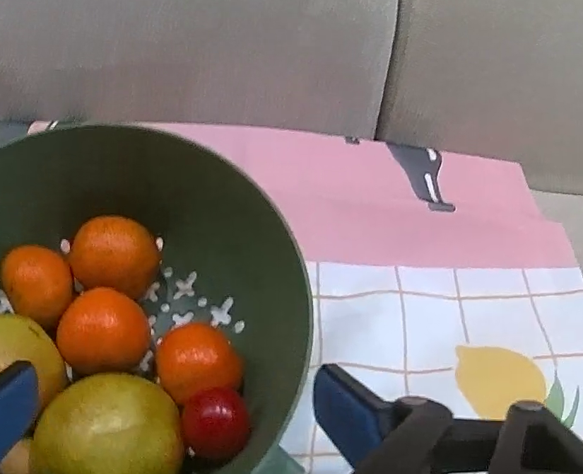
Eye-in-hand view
If you measured straight from point (211, 76) to point (289, 207) with a ruler, what would you get?
A) 117 millimeters B) 60 millimeters
-> A
If you measured straight from point (68, 401) to point (44, 216) with a ruler, what would you get?
A) 214 millimeters B) 109 millimeters
-> B
If you measured straight from point (574, 143) to point (579, 165) with a ruler, what would you get?
A) 42 millimeters B) 23 millimeters
-> B
